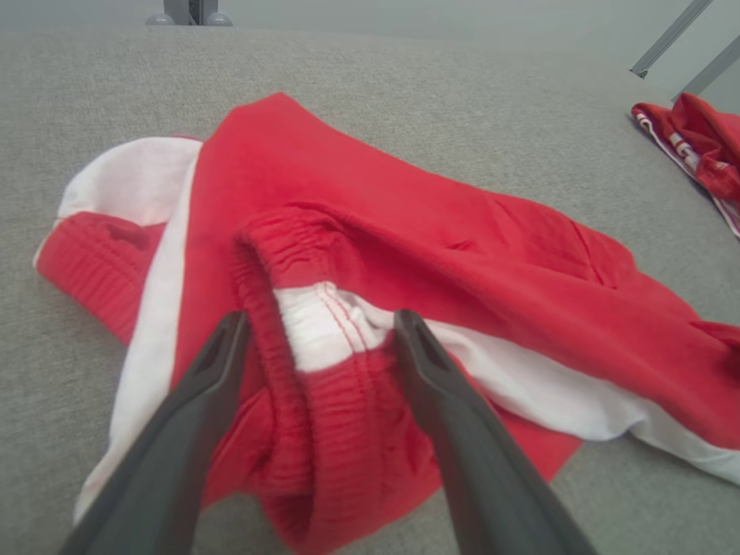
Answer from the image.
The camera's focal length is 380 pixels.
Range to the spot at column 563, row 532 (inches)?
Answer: 2.1 in.
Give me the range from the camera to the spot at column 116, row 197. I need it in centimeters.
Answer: 12.5 cm.
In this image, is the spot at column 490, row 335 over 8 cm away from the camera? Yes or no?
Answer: Yes.
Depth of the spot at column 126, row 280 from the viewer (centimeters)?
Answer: 10.0 cm.
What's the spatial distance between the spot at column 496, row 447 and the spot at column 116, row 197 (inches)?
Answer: 5.5 in.
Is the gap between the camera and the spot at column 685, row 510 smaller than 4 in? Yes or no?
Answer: No.
